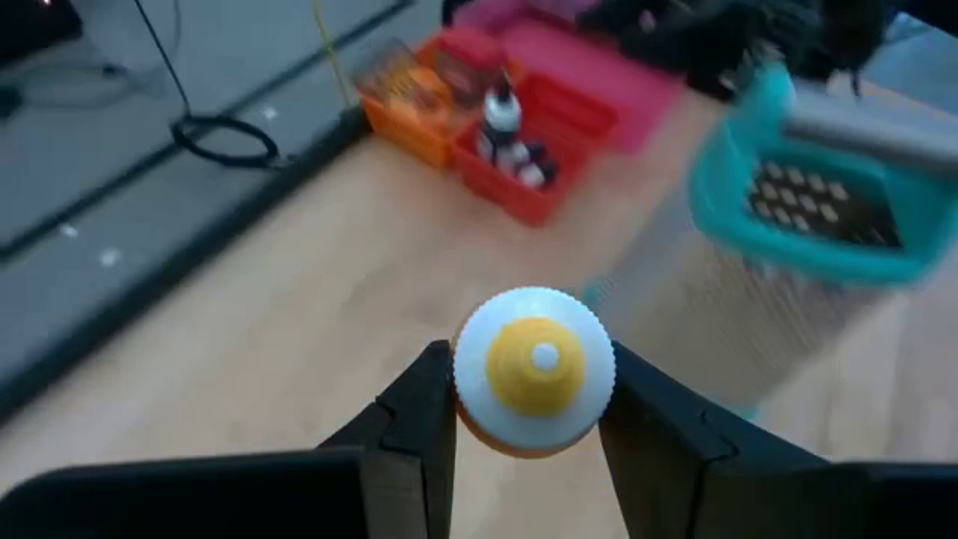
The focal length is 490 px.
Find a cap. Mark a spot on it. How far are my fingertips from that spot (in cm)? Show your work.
Where the fingertips would meet: at (528, 359), depth ≈ 11.0 cm
Cap: at (523, 443), depth ≈ 7.9 cm
Ahead = object depth − fingertip depth = 7.9 − 11.0 = -3.1 cm
Right of the fingertips ≈ -0.4 cm
Down from the fingertips ≈ 0.8 cm
Total distance = √(ahead² + right² + down²) = √((-3.1)² + (-0.4)² + 0.8²) = 3.2 cm
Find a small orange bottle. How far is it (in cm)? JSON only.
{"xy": [533, 367], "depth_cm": 7.5}
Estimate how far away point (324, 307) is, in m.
0.39
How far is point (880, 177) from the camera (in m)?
0.22
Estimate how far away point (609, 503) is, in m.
0.33
